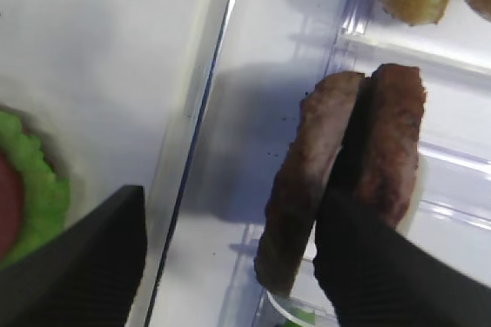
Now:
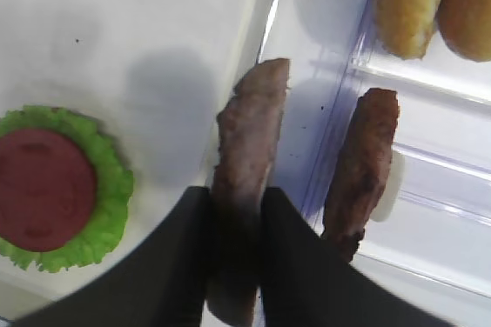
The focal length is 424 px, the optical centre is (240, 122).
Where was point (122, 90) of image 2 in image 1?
[55, 77]
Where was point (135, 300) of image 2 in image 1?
on the gripper
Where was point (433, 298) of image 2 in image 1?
hidden
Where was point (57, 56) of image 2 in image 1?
out of view
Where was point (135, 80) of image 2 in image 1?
[71, 64]
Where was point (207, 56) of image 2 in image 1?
[161, 31]
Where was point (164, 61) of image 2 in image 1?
[106, 39]
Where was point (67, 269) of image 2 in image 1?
out of view
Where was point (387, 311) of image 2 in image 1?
on the gripper
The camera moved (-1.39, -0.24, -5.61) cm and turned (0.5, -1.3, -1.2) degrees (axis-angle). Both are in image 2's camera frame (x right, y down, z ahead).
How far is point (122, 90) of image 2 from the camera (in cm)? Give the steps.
Same point in image 1: (55, 77)
Lens distortion: small
Corrected for the turn = (55, 77) rotated by (-0.5, 1.3, 1.2) degrees = (67, 77)
Parallax in x = 67 - 122 = -55 px
Pixels from centre = 67 - 240 = -173 px
Depth = (focal length · move right - pixels from centre · move ahead) / parallax = (424 · (-1.39) - (-173) · (-5.61)) / (-55) = (-589.36 - 970.53) / (-55) = -1559.89 / (-55) = 28.4 cm
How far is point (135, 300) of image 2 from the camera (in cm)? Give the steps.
Same point in image 1: it moves with the camera, so can't triangulate
Depth by eye ≈ 6.4 cm
